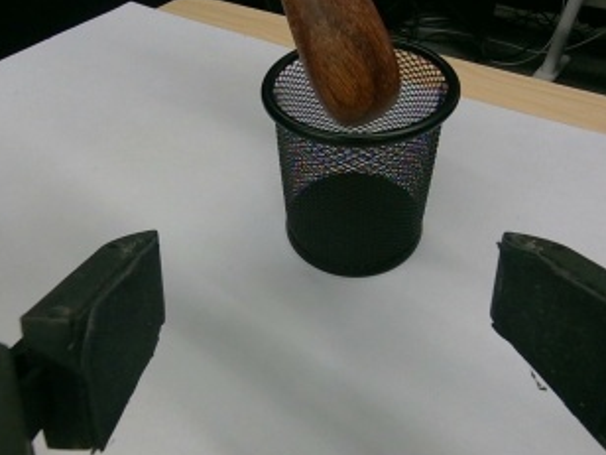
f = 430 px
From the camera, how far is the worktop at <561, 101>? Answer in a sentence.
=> The distance between the camera and the worktop at <561, 101> comes out to 0.378 m.
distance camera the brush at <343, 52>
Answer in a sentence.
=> By my estimate, the brush at <343, 52> is 0.130 m from the camera.
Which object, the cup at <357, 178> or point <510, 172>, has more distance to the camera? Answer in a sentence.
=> Measured from the camera, the farther of the cup at <357, 178> and point <510, 172> is point <510, 172>.
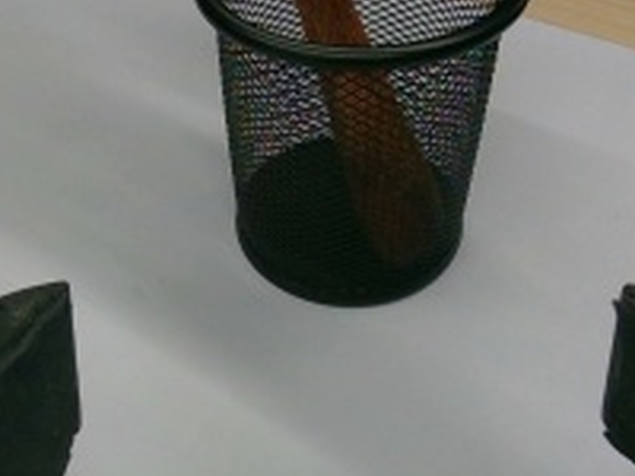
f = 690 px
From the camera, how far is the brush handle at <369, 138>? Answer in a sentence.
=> The distance between the camera and the brush handle at <369, 138> comes out to 0.186 m.
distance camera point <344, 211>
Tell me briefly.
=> By my estimate, point <344, 211> is 0.208 m from the camera.
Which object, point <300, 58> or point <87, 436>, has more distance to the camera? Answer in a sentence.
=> Measured from the camera, the farther of point <300, 58> and point <87, 436> is point <87, 436>.
